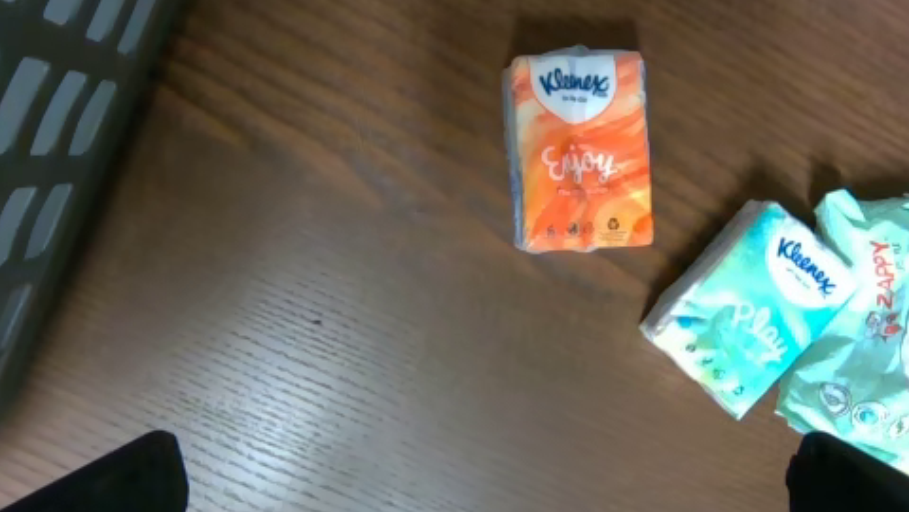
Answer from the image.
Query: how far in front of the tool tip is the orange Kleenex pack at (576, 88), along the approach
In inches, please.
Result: Something like 6.4 inches.
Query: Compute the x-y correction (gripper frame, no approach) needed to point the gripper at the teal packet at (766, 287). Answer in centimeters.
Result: Move 11.1 centimeters to the right and 4.5 centimeters down.
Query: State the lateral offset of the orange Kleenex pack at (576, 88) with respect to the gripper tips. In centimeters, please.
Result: From here, 3.6 centimeters to the right.
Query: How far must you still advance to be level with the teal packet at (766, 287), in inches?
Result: 5.4 inches from the fingertips.
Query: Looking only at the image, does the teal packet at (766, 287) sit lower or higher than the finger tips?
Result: The teal packet at (766, 287) is higher in the image.
